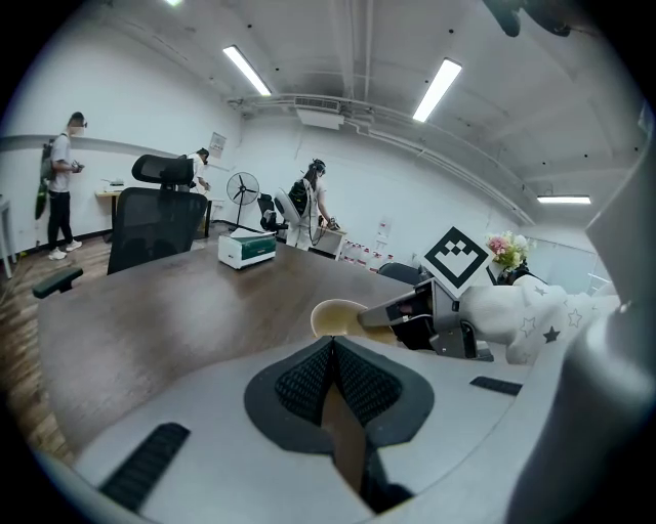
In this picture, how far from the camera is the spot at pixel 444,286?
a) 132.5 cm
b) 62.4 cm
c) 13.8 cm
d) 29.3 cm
c) 13.8 cm

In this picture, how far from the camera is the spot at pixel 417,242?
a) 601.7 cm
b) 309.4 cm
b) 309.4 cm

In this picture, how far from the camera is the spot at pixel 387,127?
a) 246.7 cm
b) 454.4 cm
a) 246.7 cm

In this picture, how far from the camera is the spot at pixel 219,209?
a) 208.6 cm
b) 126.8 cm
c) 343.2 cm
c) 343.2 cm

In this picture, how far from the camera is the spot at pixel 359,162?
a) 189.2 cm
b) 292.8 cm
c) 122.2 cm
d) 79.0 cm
b) 292.8 cm

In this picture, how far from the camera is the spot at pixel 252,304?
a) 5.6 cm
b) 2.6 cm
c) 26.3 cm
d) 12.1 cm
c) 26.3 cm

